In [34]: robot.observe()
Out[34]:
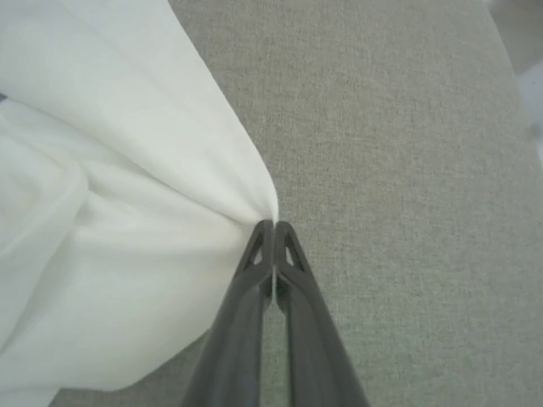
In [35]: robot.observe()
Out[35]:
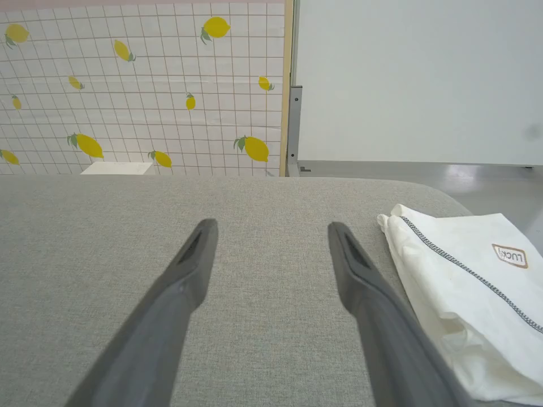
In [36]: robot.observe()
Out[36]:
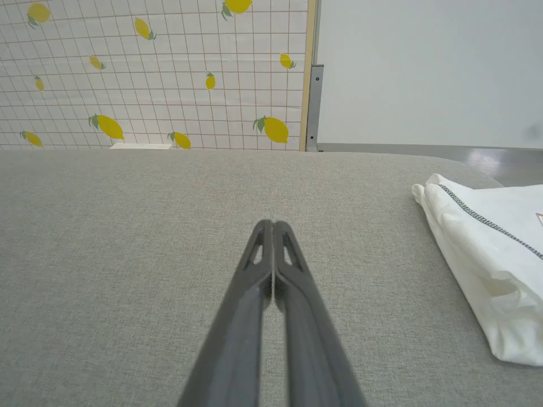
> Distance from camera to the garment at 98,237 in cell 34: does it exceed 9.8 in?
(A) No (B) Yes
(A)
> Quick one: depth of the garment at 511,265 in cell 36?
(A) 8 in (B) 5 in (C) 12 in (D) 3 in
(A)
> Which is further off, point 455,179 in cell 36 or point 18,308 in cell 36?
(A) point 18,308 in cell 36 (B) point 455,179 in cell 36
(B)
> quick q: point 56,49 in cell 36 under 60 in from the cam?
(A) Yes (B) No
(A)
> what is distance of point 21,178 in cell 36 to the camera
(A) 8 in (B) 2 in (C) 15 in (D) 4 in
(C)
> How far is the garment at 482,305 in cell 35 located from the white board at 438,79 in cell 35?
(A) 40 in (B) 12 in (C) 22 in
(A)
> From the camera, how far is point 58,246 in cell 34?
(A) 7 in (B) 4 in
(B)
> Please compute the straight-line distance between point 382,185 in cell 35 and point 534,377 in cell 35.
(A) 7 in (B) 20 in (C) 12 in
(C)
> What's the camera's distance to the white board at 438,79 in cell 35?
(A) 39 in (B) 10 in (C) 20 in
(A)
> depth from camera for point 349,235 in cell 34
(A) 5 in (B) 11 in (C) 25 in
(A)
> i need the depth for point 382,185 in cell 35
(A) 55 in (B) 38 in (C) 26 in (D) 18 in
(D)
